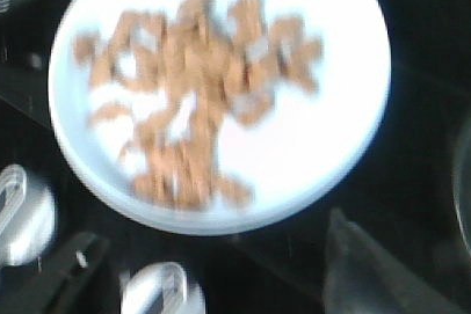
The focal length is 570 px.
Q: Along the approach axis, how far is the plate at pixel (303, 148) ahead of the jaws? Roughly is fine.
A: 0.18 m
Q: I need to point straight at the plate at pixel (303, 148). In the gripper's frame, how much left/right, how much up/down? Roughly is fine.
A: 0.05 m to the right, 0.05 m down
